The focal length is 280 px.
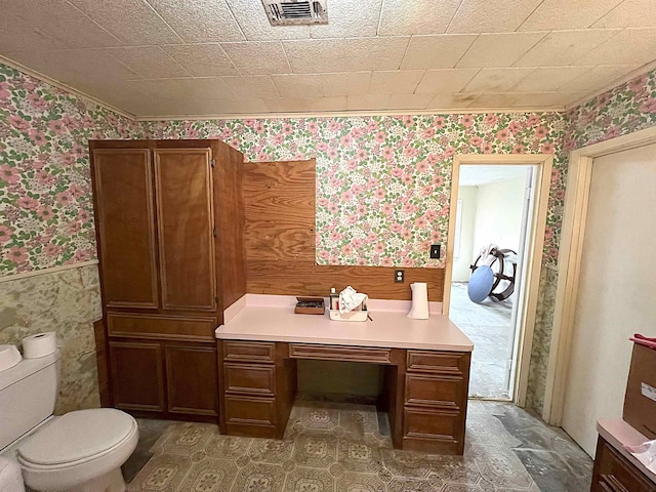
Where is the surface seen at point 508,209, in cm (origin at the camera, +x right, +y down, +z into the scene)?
(340, -68, 529)

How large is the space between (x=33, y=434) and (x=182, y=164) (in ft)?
5.45

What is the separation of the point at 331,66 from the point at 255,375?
1.95 metres

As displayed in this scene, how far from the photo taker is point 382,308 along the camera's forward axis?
2.33 meters

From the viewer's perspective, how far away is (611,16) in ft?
3.76

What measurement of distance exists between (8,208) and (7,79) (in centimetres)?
68

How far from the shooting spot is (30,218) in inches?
64.1

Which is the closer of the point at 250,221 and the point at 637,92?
the point at 637,92

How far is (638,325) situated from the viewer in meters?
1.56

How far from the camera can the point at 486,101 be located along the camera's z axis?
1.99 metres

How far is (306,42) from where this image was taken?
1.34 m

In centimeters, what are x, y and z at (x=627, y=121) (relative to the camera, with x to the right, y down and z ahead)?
(172, -71, 161)

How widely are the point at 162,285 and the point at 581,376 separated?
2963 millimetres

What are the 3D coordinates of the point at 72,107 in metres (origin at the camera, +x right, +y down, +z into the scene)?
(-1.68, -0.91, 1.85)

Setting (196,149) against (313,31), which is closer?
(313,31)

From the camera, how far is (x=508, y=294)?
516 centimetres

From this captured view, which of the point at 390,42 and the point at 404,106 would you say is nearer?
the point at 390,42

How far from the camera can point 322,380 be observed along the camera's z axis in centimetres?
249

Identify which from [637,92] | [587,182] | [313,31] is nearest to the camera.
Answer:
[313,31]

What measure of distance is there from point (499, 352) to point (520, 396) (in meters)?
1.13

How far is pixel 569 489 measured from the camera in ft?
5.29

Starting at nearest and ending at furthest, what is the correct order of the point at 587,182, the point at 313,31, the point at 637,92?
1. the point at 313,31
2. the point at 637,92
3. the point at 587,182

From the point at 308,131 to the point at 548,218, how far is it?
1.98m
